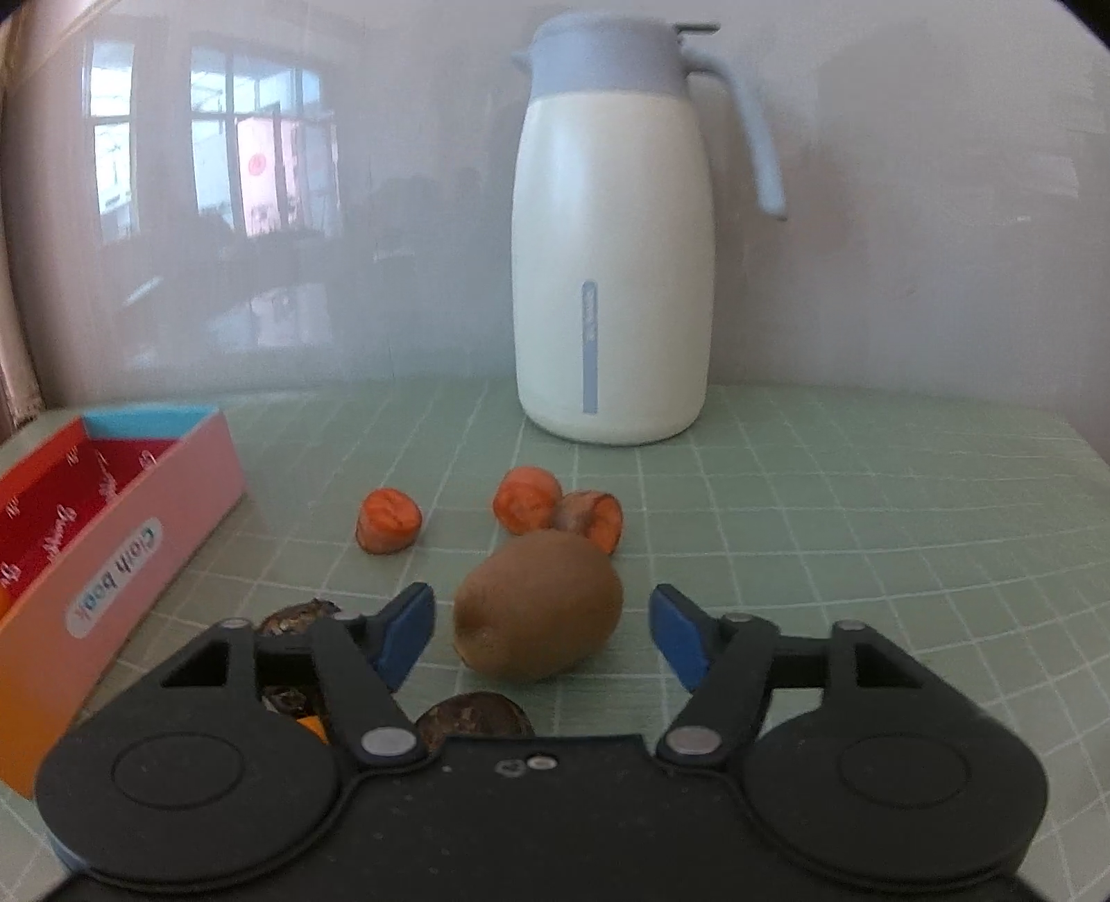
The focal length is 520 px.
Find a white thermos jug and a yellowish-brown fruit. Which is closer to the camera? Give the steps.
White thermos jug: pixel (610, 192), depth ≈ 24.1 cm
Yellowish-brown fruit: pixel (541, 602), depth ≈ 15.8 cm
Comparison: 15.8 < 24.1
Closer to the camera: yellowish-brown fruit
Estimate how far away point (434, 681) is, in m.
0.172
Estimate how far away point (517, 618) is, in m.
0.157
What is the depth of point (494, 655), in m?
0.157
